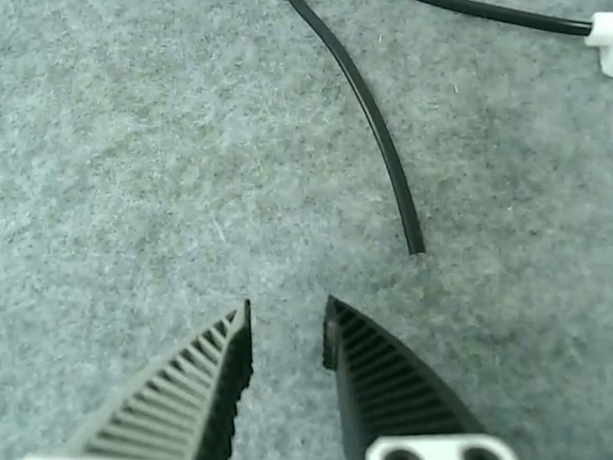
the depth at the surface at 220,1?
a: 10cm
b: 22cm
b
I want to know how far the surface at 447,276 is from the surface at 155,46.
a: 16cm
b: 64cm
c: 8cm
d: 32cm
a
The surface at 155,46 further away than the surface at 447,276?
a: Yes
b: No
a
